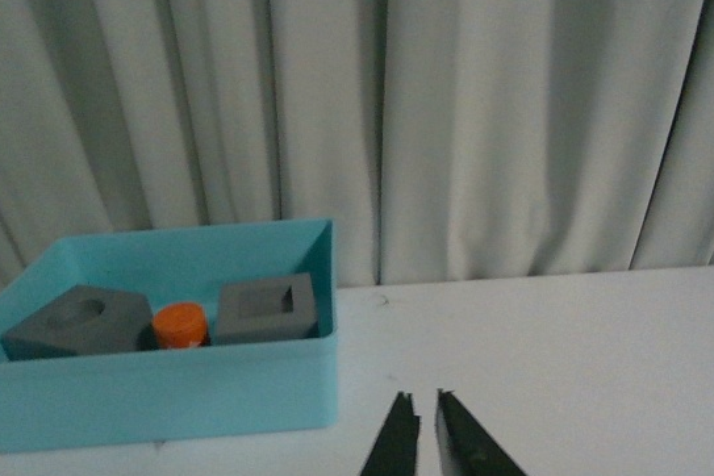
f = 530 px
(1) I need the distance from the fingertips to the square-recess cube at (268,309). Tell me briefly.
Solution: Around 407 millimeters to the square-recess cube at (268,309).
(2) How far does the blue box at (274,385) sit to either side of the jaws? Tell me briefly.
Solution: Around 79 millimeters to the left.
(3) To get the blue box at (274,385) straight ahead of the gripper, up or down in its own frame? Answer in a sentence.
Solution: It's down in the gripper's frame.
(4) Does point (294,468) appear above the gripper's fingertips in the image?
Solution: No.
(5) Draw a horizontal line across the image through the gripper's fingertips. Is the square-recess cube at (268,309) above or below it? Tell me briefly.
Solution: The square-recess cube at (268,309) appears above the gripper's fingertips in the image.
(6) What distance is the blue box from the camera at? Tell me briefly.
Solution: Looks like 425 millimeters.
